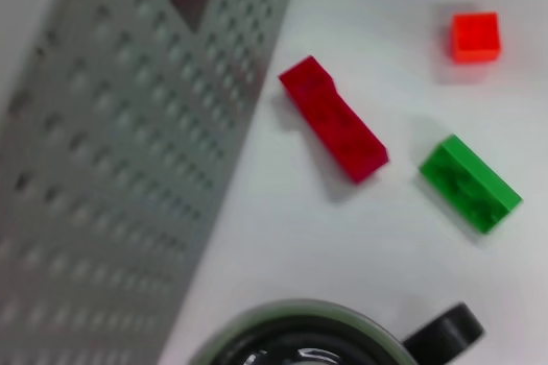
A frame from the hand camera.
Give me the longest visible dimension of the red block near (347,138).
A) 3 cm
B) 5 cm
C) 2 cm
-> B) 5 cm
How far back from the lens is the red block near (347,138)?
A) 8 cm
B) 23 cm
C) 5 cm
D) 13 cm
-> B) 23 cm
